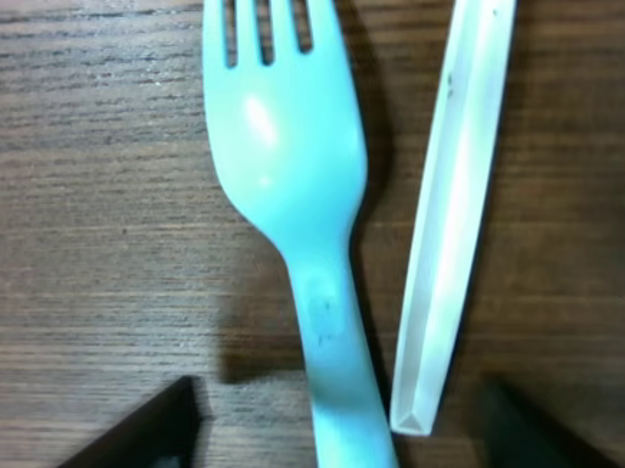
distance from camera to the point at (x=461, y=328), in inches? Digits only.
3.6
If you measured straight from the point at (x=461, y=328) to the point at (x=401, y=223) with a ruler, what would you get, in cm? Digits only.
2.5
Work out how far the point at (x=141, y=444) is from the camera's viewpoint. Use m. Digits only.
0.069
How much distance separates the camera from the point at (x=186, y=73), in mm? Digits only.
87
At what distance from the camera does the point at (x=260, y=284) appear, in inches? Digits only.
3.8
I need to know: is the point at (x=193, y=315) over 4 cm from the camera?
Yes
